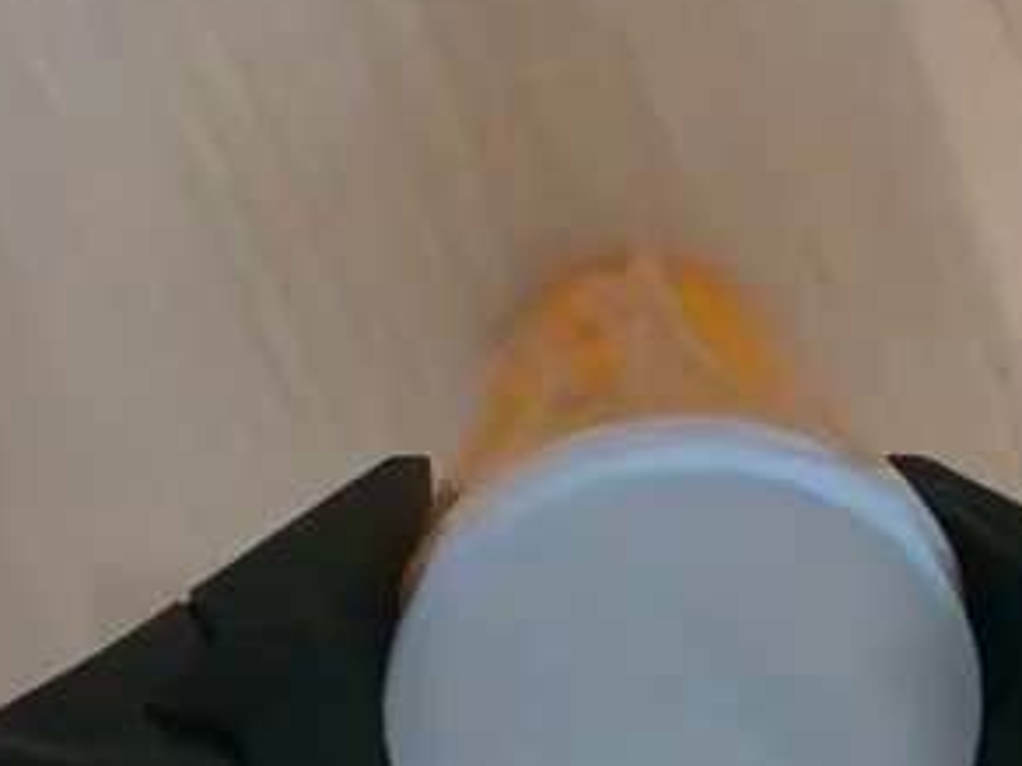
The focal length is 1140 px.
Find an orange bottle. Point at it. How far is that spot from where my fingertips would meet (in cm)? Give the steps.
Where the fingertips would meet: pixel (670, 498), depth: about 10.9 cm
Orange bottle: pixel (673, 631), depth: about 8.2 cm
Forward = object depth - fingertip depth = 8.2 - 10.9 = -2.7 cm
Right of the fingertips: about -0.2 cm
Down from the fingertips: about 0.5 cm
Distance = sqrt(forward^2 + right^2 + down^2) = sqrt((-2.7)^2 + (-0.2)^2 + 0.5^2) = 2.8 cm
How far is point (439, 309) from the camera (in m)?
0.150
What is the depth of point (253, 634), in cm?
6.9
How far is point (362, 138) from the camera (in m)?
0.144
